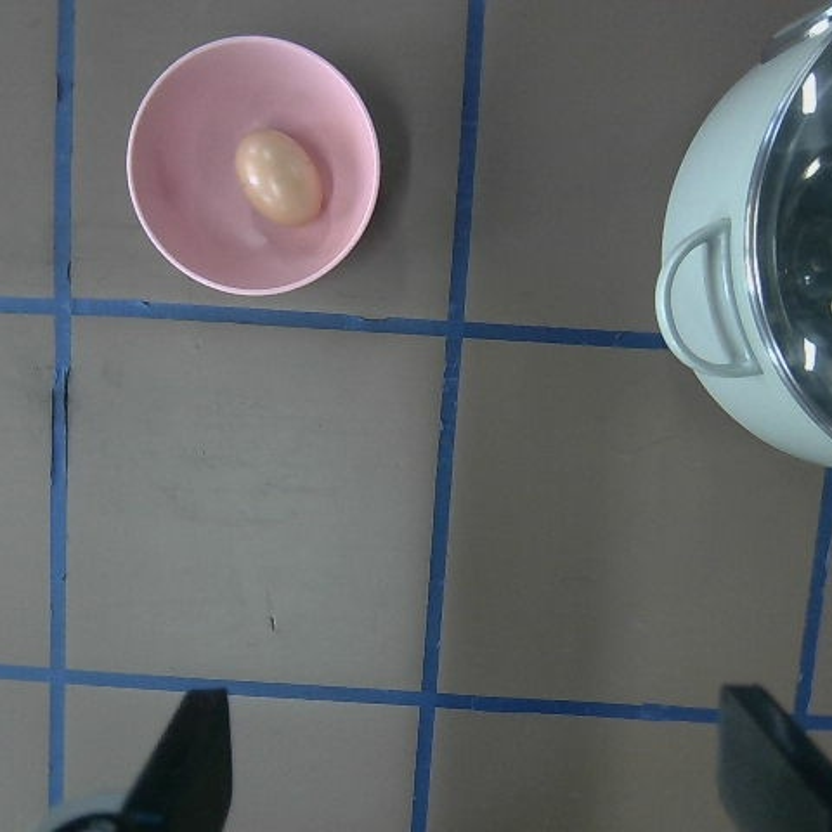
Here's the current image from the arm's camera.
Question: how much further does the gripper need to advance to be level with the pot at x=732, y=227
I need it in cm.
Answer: approx. 21.0 centimetres

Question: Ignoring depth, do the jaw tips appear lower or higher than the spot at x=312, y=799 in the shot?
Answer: higher

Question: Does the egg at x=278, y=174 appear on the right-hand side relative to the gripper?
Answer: no

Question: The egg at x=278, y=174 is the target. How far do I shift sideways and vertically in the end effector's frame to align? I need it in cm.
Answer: left 8.7 centimetres; up 16.5 centimetres

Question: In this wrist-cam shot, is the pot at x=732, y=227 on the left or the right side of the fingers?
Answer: right

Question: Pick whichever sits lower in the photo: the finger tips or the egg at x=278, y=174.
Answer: the finger tips

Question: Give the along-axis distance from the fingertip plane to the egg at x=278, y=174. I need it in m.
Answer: approx. 0.319 metres

